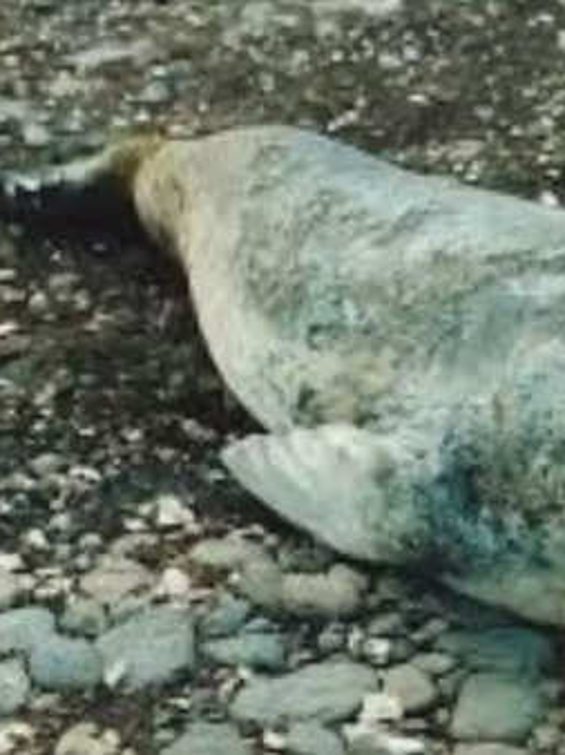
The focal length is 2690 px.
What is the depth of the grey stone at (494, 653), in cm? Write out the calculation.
Edge pixels: (436, 644), (553, 653)
Physical size ≈ 18.7 cm
Size in pixels = √((553 - 436)² + (653 - 644)²) = 117 px
Distance from the camera = focal length × physical size / size in pixels = 2690 × 18.7 / 117 = 429.9 cm
